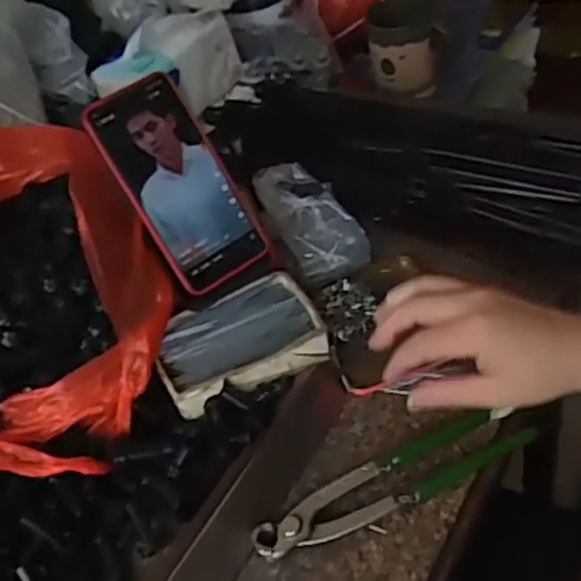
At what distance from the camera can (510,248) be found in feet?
2.046

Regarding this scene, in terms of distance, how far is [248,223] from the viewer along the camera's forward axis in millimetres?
590

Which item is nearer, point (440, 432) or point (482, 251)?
point (440, 432)

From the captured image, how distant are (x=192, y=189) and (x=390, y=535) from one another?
0.294m

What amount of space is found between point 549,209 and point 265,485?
0.329 m

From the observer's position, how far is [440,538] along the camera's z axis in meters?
0.463

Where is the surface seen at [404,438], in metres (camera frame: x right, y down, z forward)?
(0.081, 0.105, 0.518)

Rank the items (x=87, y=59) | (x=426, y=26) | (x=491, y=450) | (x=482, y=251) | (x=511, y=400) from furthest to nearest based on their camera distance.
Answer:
(x=426, y=26) → (x=87, y=59) → (x=482, y=251) → (x=491, y=450) → (x=511, y=400)

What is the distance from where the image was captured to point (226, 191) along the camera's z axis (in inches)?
22.92

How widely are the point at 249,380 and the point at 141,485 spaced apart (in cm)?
11.0

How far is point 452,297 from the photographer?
1.479 ft

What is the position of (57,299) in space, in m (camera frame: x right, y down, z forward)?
(-0.177, 0.007, 0.553)

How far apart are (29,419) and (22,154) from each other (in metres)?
0.205

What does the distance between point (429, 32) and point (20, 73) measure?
460 mm

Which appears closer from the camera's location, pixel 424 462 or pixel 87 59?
pixel 424 462

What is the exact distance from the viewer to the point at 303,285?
0.608m

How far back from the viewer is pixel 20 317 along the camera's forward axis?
1.786 ft

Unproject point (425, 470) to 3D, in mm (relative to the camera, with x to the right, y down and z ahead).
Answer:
(93, 123, 500)

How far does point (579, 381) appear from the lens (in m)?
0.427

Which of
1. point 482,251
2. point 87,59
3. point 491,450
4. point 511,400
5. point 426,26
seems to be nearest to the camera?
point 511,400

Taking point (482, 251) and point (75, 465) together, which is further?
point (482, 251)

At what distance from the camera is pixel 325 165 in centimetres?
70.2

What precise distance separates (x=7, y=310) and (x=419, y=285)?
11.97 inches
